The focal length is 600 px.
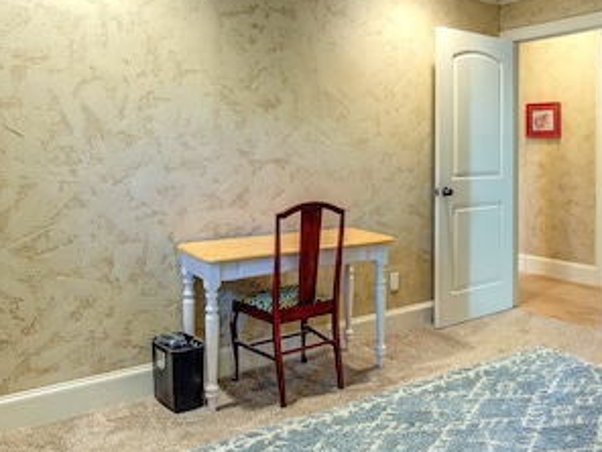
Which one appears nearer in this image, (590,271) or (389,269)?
(389,269)

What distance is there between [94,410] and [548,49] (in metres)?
4.87

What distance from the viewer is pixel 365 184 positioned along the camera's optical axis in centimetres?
388

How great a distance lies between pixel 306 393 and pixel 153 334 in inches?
32.3

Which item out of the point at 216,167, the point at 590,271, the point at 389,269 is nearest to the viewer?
the point at 216,167

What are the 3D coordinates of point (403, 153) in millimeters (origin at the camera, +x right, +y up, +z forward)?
(704, 493, 4010)

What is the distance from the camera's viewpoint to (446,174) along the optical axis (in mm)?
4011

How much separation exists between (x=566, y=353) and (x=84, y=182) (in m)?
2.81

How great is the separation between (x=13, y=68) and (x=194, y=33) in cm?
85

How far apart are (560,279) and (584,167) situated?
1.08m

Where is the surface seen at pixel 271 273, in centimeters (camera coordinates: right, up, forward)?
(-13, -23, 316)

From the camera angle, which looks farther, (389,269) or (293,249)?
(389,269)

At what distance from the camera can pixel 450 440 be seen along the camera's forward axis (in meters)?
2.60

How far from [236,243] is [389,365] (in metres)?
1.12

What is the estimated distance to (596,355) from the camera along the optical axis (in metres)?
3.49

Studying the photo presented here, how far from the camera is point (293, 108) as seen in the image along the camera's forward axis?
11.6 ft

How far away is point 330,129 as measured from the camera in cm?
369

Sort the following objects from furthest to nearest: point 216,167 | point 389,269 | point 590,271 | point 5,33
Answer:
point 590,271 > point 389,269 > point 216,167 > point 5,33

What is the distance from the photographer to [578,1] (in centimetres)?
377

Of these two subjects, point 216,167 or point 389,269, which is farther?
point 389,269

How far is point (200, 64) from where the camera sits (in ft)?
10.5

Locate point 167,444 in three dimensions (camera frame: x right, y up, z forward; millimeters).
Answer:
(-528, -885, 2751)

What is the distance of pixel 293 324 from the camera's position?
12.3ft
